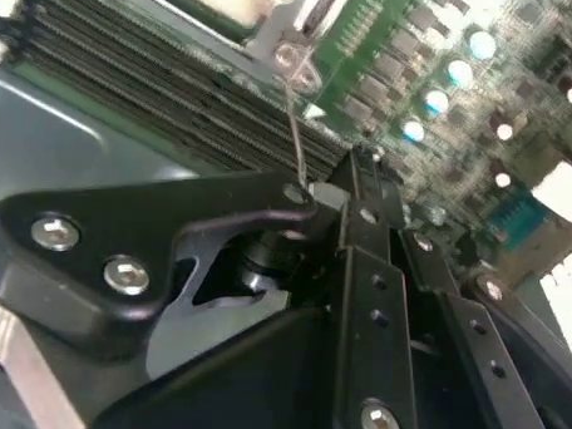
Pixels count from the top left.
Can you estimate how far the spot at pixel column 295, row 73 is from the spot at pixel column 137, row 218?
[A] 3.8 centimetres
[B] 2.1 centimetres
[C] 12.5 centimetres
[D] 6.9 centimetres
C
What is the depth value of the spot at pixel column 419, row 89?
[A] 6.8 centimetres
[B] 19.1 centimetres
[C] 9.6 centimetres
[D] 13.5 centimetres
B
Assess if the spot at pixel column 137, row 218 is at a larger distance from the camera than the spot at pixel column 435, row 104.
[A] Yes
[B] No
B
Distance from the spot at pixel column 424, row 309 to the spot at pixel column 419, row 89?
[A] 43.2 centimetres
[B] 83.0 centimetres
[C] 22.5 centimetres
[D] 11.7 centimetres
D
Along the viewing direction, how far away is the spot at pixel column 522, row 180?
[A] 18.9 centimetres
[B] 10.9 centimetres
A
Work out how far the spot at pixel column 311, row 156 is from the camera's viewpoint.
[A] 21.2 centimetres
[B] 37.0 centimetres
[C] 64.7 centimetres
[D] 12.1 centimetres
A
